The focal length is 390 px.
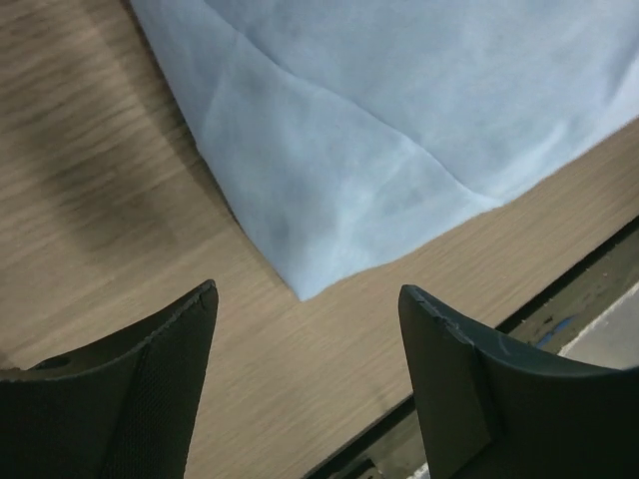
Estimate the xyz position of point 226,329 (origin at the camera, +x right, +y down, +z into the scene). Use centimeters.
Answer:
(-4.8, 4.5, 19.9)

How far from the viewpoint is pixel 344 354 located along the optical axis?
0.847 feet

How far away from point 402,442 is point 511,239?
209mm

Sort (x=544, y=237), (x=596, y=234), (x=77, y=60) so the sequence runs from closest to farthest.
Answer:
1. (x=77, y=60)
2. (x=544, y=237)
3. (x=596, y=234)

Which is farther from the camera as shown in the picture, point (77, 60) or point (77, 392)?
point (77, 60)

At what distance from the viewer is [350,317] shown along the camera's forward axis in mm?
244

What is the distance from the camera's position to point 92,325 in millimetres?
162

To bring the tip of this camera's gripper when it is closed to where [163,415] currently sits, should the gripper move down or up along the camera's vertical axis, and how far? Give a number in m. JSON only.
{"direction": "down", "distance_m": 0.024}

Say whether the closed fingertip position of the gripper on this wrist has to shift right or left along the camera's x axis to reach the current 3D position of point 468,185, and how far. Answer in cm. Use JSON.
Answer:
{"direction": "right", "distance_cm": 6.2}

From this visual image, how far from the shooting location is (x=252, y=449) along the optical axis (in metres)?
0.256

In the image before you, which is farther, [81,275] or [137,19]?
[81,275]

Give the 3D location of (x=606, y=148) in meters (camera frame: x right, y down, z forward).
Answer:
(0.226, -0.074, 0.306)

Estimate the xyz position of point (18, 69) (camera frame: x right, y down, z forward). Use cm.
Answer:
(-8.9, -5.1, 11.5)

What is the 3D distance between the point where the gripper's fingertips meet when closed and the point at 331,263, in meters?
0.033

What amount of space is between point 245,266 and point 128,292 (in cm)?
5.1

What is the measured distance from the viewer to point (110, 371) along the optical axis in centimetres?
7.0

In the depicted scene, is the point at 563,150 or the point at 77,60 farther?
the point at 563,150

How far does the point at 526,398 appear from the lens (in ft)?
0.203

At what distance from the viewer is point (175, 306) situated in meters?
0.116

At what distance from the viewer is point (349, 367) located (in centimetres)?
26.8

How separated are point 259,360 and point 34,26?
176mm

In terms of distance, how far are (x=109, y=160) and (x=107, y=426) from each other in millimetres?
99

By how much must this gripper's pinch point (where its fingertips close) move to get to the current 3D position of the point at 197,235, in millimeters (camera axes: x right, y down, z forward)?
(-49, -21, 18)

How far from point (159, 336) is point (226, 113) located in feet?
0.239

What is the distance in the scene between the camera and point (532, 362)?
73 mm

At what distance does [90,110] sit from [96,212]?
0.119ft

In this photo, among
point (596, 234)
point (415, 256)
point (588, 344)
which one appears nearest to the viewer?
point (415, 256)
